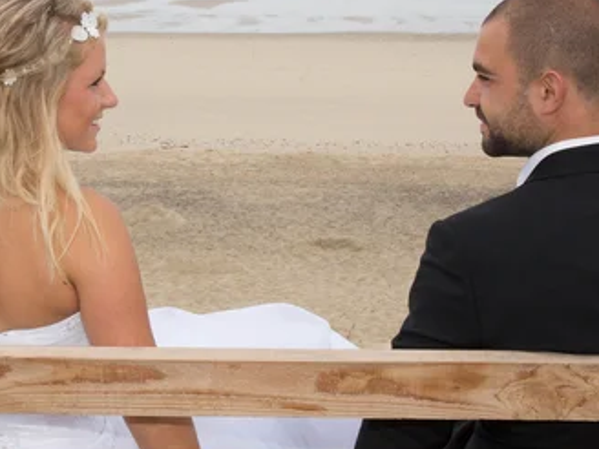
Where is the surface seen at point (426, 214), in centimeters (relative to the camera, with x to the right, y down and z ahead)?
(87, -7, 752)

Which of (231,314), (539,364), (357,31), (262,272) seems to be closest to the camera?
(539,364)

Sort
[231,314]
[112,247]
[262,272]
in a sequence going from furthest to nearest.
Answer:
[262,272] > [231,314] > [112,247]

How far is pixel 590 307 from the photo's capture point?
215 centimetres

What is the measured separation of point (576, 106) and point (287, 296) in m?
3.90

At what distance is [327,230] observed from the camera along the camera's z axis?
7.23m

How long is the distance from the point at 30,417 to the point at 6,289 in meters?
0.34

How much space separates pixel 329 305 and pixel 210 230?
1.40 metres

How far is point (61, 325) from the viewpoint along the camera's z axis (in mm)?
2750

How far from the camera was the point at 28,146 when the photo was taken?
2717 mm

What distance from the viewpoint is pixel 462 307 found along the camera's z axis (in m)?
2.20

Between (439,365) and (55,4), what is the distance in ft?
4.65

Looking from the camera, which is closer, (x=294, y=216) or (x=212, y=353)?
(x=212, y=353)

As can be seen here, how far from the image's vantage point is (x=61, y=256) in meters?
2.59

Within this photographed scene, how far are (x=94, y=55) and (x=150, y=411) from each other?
3.66 feet

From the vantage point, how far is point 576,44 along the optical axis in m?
2.49

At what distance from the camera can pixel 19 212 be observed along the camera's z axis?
105 inches

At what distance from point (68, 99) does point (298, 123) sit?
312 inches

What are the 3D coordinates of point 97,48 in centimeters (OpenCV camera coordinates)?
(-52, -46, 285)

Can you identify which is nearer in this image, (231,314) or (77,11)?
(77,11)

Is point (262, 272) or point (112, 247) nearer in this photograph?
point (112, 247)

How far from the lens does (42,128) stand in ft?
8.99

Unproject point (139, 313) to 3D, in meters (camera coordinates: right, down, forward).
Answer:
(-0.38, 0.21, 2.64)
